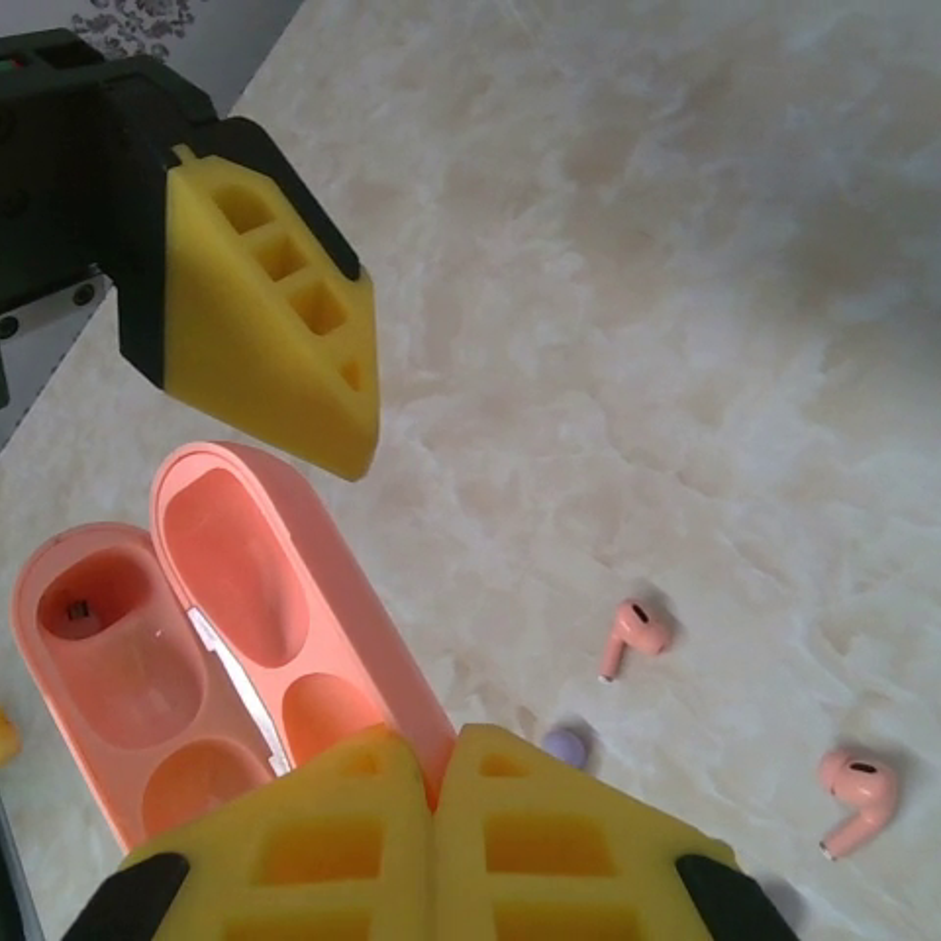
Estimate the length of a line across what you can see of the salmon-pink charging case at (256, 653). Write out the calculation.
Real size ≈ 4.0 cm
Edges: (75, 758), (371, 588)
Size in the image = √((371 - 75)² + (758 - 588)²) = 341 px
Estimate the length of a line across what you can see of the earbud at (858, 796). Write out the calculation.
Real size ≈ 2.6 cm
Edges: (858, 757), (858, 845)
Size in the image = 845 - 757 = 88 px
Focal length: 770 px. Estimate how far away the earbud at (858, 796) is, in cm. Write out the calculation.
Distance = focal length · real size / size in the image = 770 · 2.6 / 88 = 22.8 cm
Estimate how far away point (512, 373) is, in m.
0.36
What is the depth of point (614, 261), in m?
0.35
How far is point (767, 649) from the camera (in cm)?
26.2
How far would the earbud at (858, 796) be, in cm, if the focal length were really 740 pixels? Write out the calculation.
Distance = focal length · real size / size in the image = 740 · 2.6 / 88 = 21.9 cm
